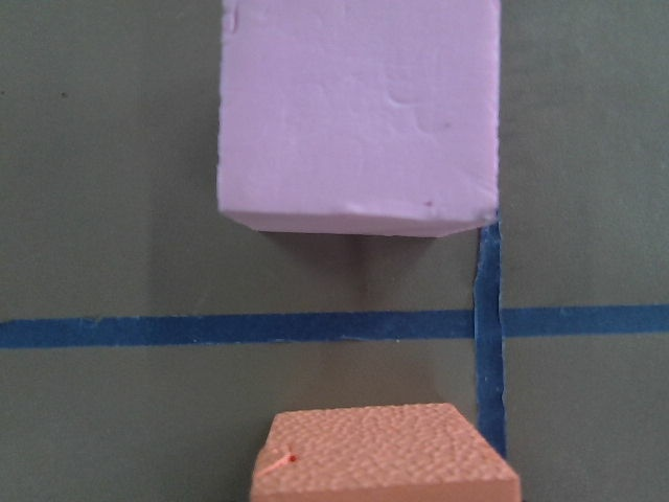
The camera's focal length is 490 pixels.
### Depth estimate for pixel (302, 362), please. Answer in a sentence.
The distance from the camera to pixel (302, 362) comes out to 16.3 cm.

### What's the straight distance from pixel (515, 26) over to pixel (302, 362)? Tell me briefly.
As the crow flies, pixel (515, 26) to pixel (302, 362) is 13.8 cm.

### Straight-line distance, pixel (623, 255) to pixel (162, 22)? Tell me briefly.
As the crow flies, pixel (623, 255) to pixel (162, 22) is 17.8 cm.

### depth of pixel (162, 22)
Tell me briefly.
Pixel (162, 22) lies at roughly 16.6 cm from the camera.

